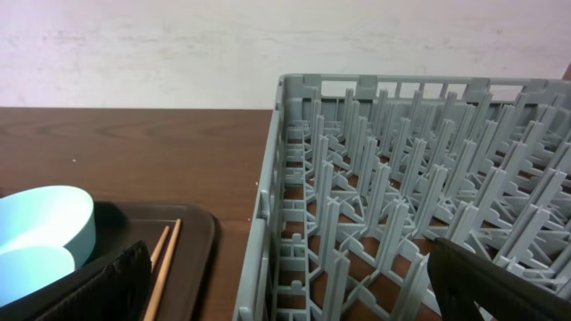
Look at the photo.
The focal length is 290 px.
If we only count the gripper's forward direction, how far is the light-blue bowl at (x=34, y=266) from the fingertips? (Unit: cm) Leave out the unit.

7.3

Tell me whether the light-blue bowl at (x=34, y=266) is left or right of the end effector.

left

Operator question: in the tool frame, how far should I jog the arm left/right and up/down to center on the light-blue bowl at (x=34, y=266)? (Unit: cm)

16.8 to the left and 7.5 down

